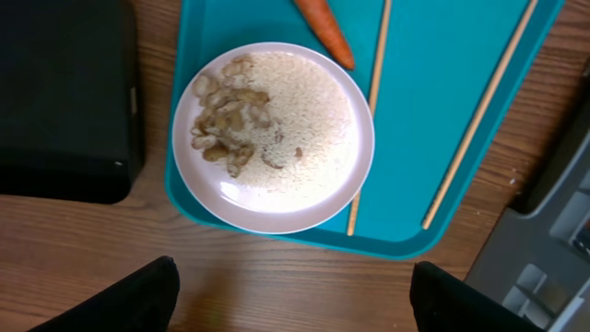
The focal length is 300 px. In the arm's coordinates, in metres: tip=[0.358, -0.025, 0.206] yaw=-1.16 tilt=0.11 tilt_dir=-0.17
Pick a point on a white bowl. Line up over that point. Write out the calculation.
White bowl: pixel (226, 198)
Where the gripper would land: (283, 127)
Gap right in the image ≈ -0.059 m
Gap up in the image ≈ -0.076 m
Image right, in the arm's axes = (cos(yaw), sin(yaw)) = (cos(-1.16), sin(-1.16)) = (0.399, -0.917)
Image up, in the arm's axes = (-sin(yaw), cos(yaw)) = (0.917, 0.399)
Move = gap right × image right + gap up × image up = -0.059 × (0.399, -0.917) + (-0.076) × (0.917, 0.399) = (-0.093, 0.024) m
New position = tip + move = (0.358, -0.025) + (-0.093, 0.024) = (0.265, -0.001) m
Distance to move = √((-0.093)² + 0.024²) = 0.096 m
Lined up before moving (within 0.02 m)? 0.096 ≥ 0.02, so no
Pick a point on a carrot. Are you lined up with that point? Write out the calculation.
Carrot: pixel (330, 28)
Where the gripper would land: (283, 127)
Gap right in the image ≈ 0.039 m
Gap up in the image ≈ 0.083 m
Image right, in the arm's axes = (cos(yaw), sin(yaw)) = (cos(-1.16), sin(-1.16)) = (0.399, -0.917)
Image up, in the arm's axes = (-sin(yaw), cos(yaw)) = (0.917, 0.399)
Move = gap right × image right + gap up × image up = 0.039 × (0.399, -0.917) + 0.083 × (0.917, 0.399) = (0.092, -0.003) m
New position = tip + move = (0.358, -0.025) + (0.092, -0.003) = (0.450, -0.028) m
Distance to move = √(0.092² + (-0.003)²) = 0.092 m
Lined up (within 0.02 m)? 0.092 ≥ 0.02, so no
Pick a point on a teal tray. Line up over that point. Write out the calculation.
Teal tray: pixel (452, 33)
Where the gripper would land: (283, 127)
Gap right in the image ≈ 0.151 m
Gap up in the image ≈ 0.081 m
Image right, in the arm's axes = (cos(yaw), sin(yaw)) = (cos(-1.16), sin(-1.16)) = (0.399, -0.917)
Image up, in the arm's axes = (-sin(yaw), cos(yaw)) = (0.917, 0.399)
Move = gap right × image right + gap up × image up = 0.151 × (0.399, -0.917) + 0.081 × (0.917, 0.399) = (0.135, -0.106) m
New position = tip + move = (0.358, -0.025) + (0.135, -0.106) = (0.493, -0.131) m
Distance to move = √(0.135² + (-0.106)²) = 0.172 m
Lined up before moving (within 0.02 m)? 0.172 ≥ 0.02, so no
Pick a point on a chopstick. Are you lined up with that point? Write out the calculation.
Chopstick: pixel (378, 65)
Where the gripper would land: (283, 127)
Gap right in the image ≈ 0.085 m
Gap up in the image ≈ 0.053 m
Image right, in the arm's axes = (cos(yaw), sin(yaw)) = (cos(-1.16), sin(-1.16)) = (0.399, -0.917)
Image up, in the arm's axes = (-sin(yaw), cos(yaw)) = (0.917, 0.399)
Move = gap right × image right + gap up × image up = 0.085 × (0.399, -0.917) + 0.053 × (0.917, 0.399) = (0.083, -0.057) m
New position = tip + move = (0.358, -0.025) + (0.083, -0.057) = (0.441, -0.082) m
Distance to move = √(0.083² + (-0.057)²) = 0.101 m
Lined up (within 0.02 m)? 0.101 ≥ 0.02, so no
